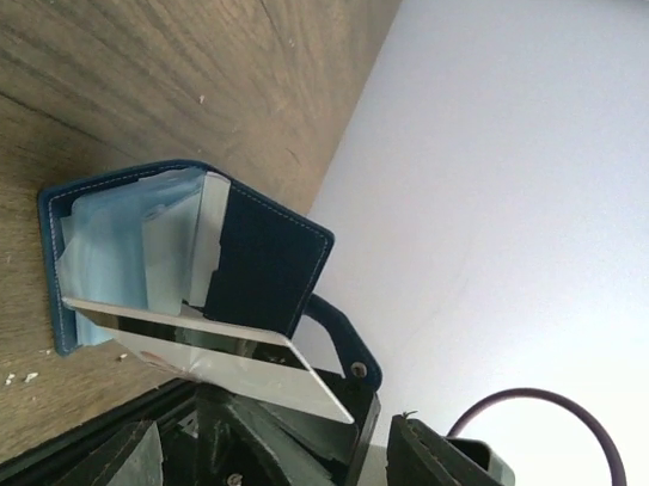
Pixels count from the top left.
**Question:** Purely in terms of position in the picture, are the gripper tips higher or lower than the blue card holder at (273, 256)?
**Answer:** lower

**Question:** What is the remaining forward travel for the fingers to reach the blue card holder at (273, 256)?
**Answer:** roughly 12.7 cm

